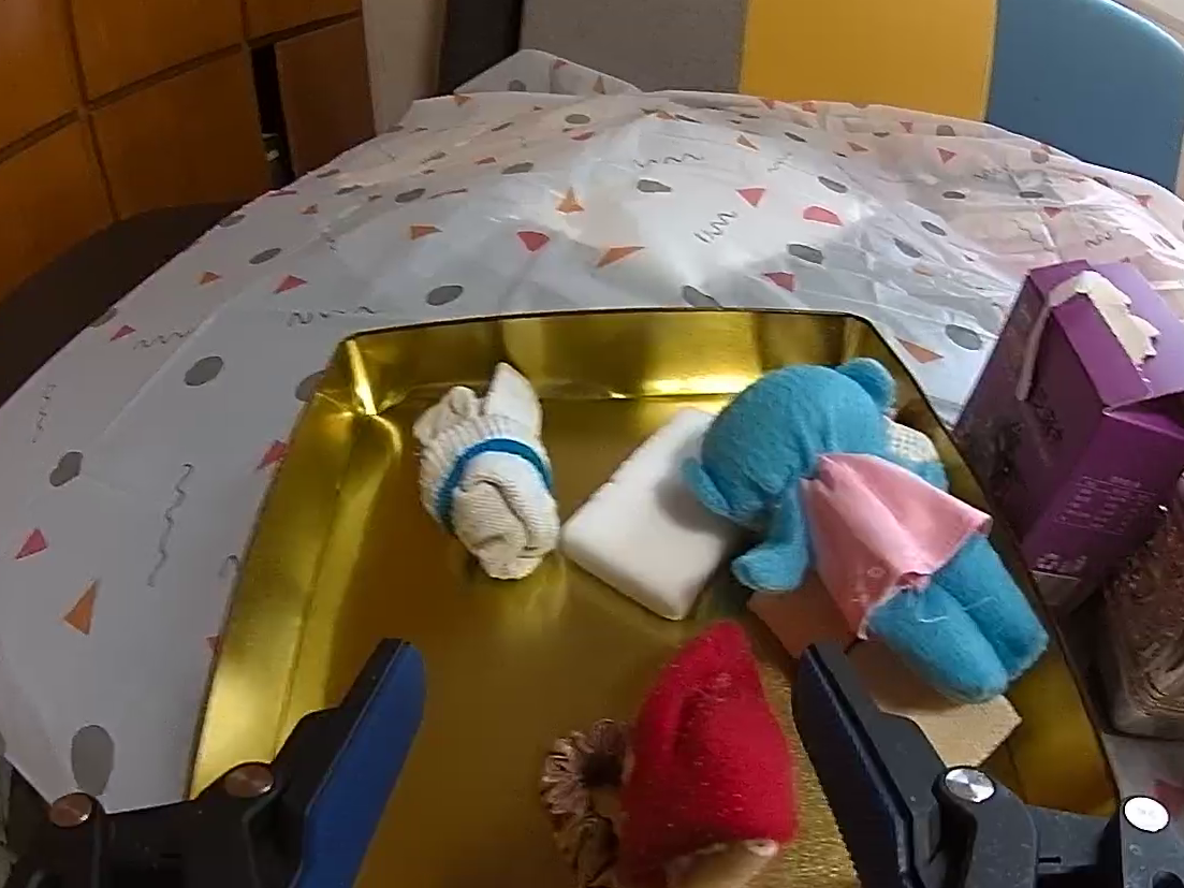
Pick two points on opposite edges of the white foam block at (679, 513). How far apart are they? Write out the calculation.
Real size ≈ 5.8 cm
Opposite edges: (615, 470), (731, 548)
Size in pixels = sqrt((731 - 615)^2 + (548 - 470)^2) = 140 px
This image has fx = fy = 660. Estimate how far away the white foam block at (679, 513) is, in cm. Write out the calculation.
Distance = focal length * real size / size in pixels = 660 * 5.8 / 140 = 27.3 cm
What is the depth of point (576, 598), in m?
0.26
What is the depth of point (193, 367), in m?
0.39
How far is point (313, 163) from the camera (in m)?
1.19
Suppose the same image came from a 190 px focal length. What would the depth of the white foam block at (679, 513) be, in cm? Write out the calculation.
Distance = focal length * real size / size in pixels = 190 * 5.8 / 140 = 7.9 cm
